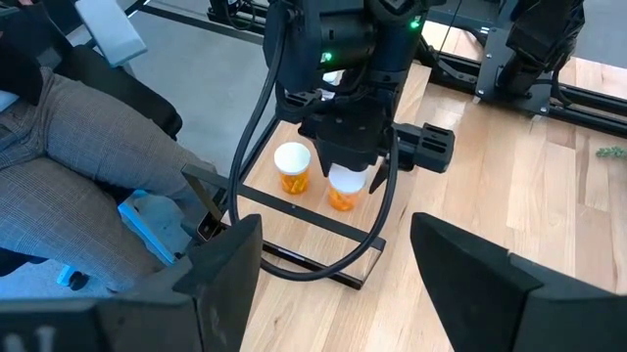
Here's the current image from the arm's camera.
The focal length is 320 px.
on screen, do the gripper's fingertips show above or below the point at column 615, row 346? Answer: Above
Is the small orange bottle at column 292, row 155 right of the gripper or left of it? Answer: Left
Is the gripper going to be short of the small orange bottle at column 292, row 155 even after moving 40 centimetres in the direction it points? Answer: No
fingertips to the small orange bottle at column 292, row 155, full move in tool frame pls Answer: Left: 3.8 centimetres, down: 6.4 centimetres and forward: 27.7 centimetres
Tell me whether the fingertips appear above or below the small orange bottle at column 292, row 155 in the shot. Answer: Below
